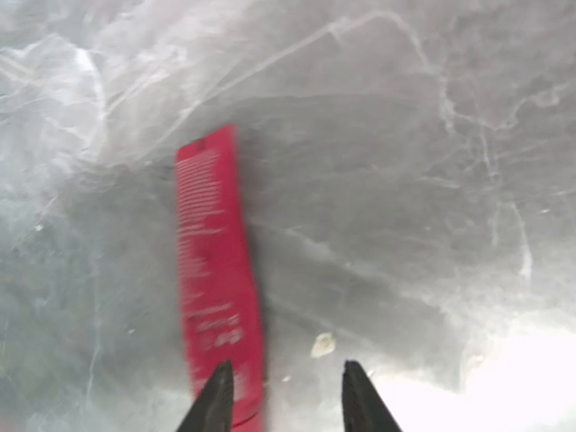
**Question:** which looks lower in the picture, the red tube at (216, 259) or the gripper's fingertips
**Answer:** The gripper's fingertips

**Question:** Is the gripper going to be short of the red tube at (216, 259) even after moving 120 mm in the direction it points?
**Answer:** No

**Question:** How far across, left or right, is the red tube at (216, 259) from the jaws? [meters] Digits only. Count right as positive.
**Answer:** -0.036

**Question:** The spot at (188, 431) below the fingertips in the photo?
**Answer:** Yes

